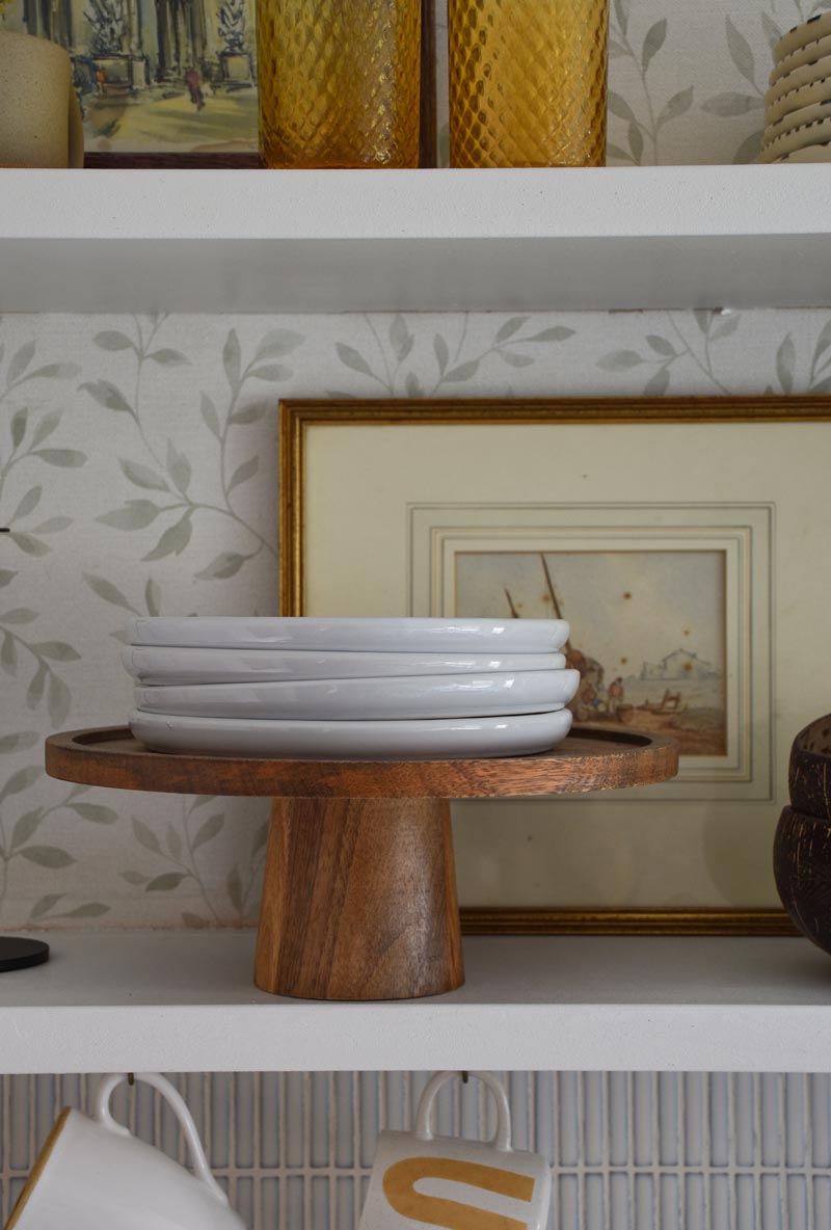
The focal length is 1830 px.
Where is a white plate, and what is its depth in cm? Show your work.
Position in the image: (355, 738)
Opposite edges: (134, 734), (565, 734)
Span in pixels = 565 - 134 = 431 px
True span ≈ 20.0 cm
Depth = focal length * true span / span in pixels = 1830 * 20.0 / 431 = 84.9 cm
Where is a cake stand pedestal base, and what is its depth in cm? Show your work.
Position in the image: (357, 900)
Opposite edges: (341, 997), (380, 799)
Span in pixels = sqrt((380 - 341)^2 + (997 - 799)^2) = 202 px
True span ≈ 10.2 cm
Depth = focal length * true span / span in pixels = 1830 * 10.2 / 202 = 92.4 cm
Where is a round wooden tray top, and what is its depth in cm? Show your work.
Position in the image: (366, 775)
Opposite edges: (51, 770), (675, 770)
Span in pixels = 675 - 51 = 624 px
True span ≈ 28.3 cm
Depth = focal length * true span / span in pixels = 1830 * 28.3 / 624 = 83.0 cm
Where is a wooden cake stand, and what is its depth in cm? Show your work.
Position in the image: (360, 846)
Opposite edges: (55, 776), (675, 771)
Span in pixels = sqrt((675 - 55)^2 + (776 - 771)^2) = 620 px
True span ≈ 30.9 cm
Depth = focal length * true span / span in pixels = 1830 * 30.9 / 620 = 91.2 cm
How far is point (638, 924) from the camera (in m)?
1.088
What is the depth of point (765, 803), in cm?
109.8
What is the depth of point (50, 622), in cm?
111.3
